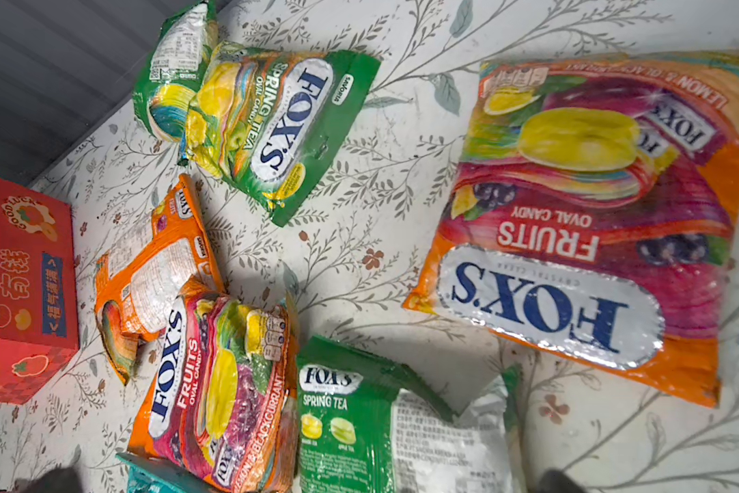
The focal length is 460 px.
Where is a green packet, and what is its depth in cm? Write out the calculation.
Pixel: (272, 112)
Endpoints: (205, 77), (338, 148)
Apparent size = √((338 - 205)² + (148 - 77)²) = 151 px
True size ≈ 12.0 cm
Distance = focal length · true size / apparent size = 460 · 12.0 / 151 = 36.6 cm
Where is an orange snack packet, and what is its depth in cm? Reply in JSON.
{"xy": [217, 414], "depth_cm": 29.0}
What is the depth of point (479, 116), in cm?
25.8
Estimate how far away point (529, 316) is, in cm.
21.5
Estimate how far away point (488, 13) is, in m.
0.305
